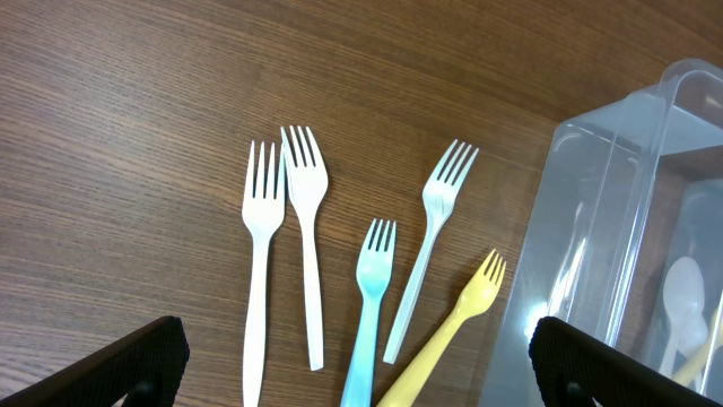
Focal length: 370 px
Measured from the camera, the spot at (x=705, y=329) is 13.2 inches away.
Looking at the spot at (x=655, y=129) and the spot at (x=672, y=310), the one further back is the spot at (x=672, y=310).
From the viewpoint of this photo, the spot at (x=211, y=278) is 9.3 inches away.
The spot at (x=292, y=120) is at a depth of 9.9 inches.
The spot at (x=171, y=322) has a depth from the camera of 3.5 inches.
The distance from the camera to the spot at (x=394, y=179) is 10.6 inches.
